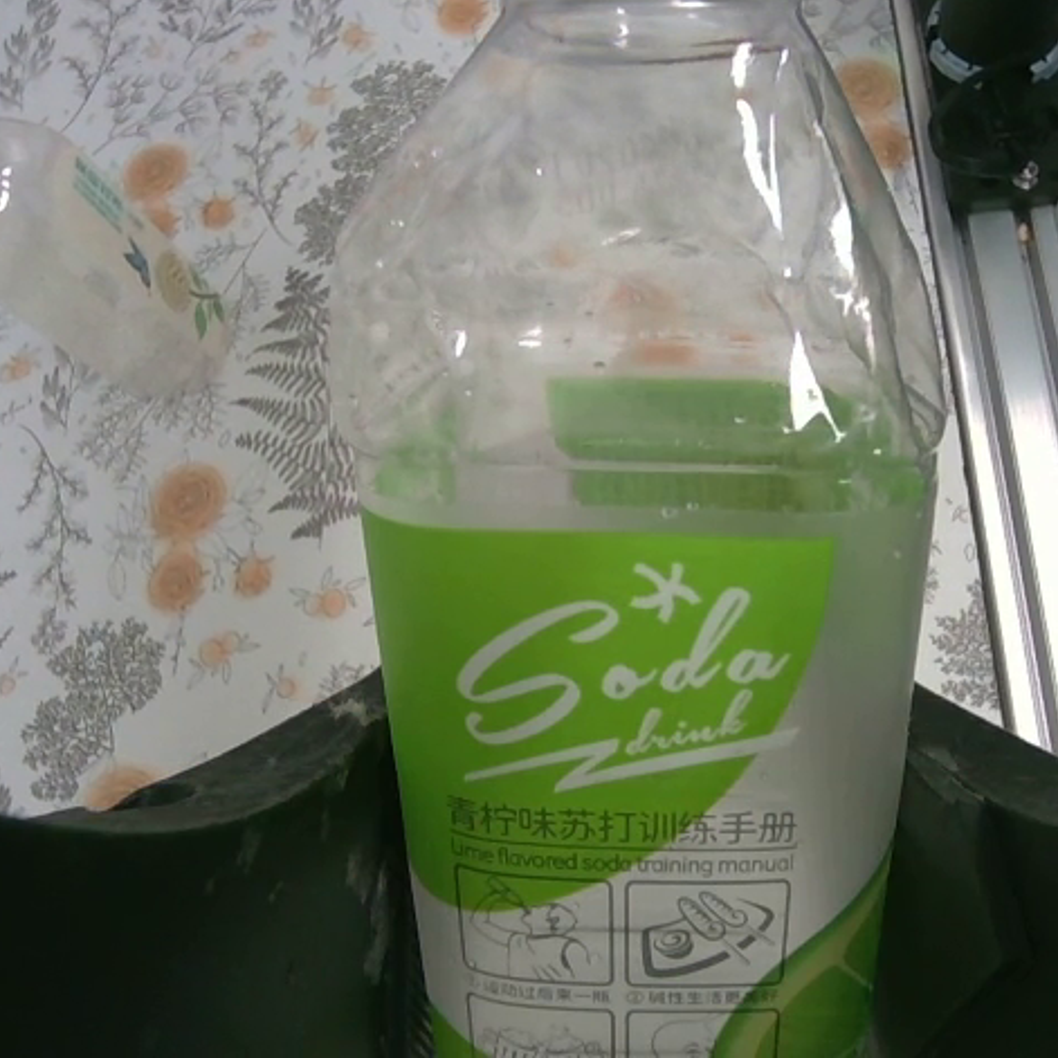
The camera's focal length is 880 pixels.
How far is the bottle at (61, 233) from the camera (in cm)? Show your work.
Actual span ≈ 7.1 cm
Edge pixels: (9, 311), (103, 173)
Span in pixels = √((103 - 9)² + (311 - 173)²) = 167 px
Depth = focal length × actual span / span in pixels = 880 × 7.1 / 167 = 37.4 cm
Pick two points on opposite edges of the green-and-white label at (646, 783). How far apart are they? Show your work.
Actual span ≈ 4.7 cm
Edge pixels: (403, 785), (897, 781)
Span in pixels = √((897 - 403)² + (785 - 781)²) = 494 px
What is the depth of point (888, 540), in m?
0.073
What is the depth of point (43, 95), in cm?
54.0
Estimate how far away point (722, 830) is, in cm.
7.7
